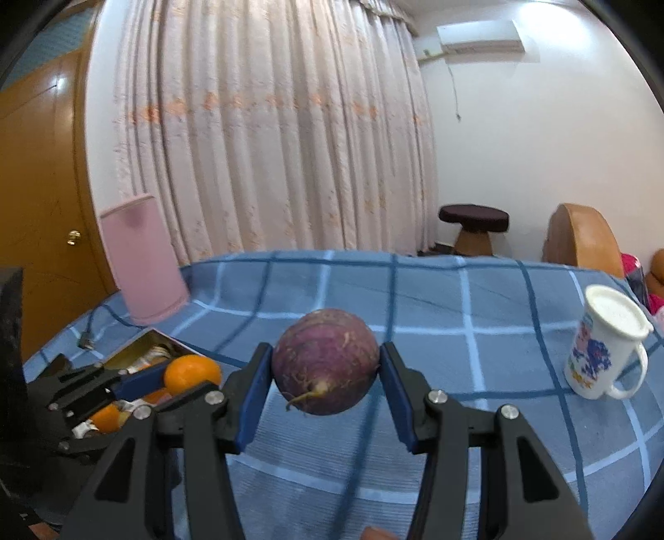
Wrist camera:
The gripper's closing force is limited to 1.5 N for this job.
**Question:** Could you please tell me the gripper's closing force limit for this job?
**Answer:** 1.5 N

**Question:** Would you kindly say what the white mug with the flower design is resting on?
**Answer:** The mug is resting on the checked cloth.

**Question:** Camera distance of the spot at [145, 350] in cm?
**Answer:** 28.2

**Question:** How far is the spot at [145, 350] away from the round purple fruit at [326, 366] in cm?
**Answer:** 31.9

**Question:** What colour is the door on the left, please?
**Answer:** The door is brown.

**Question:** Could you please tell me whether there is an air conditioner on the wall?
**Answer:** Yes, there is.

**Question:** Depth comparison between the round purple fruit at [326, 366] and pixel [245, 197]: which is farther?
**Answer:** pixel [245, 197]

**Question:** depth from camera for pixel [119, 356]
I need it in cm.
**Answer:** 24.5

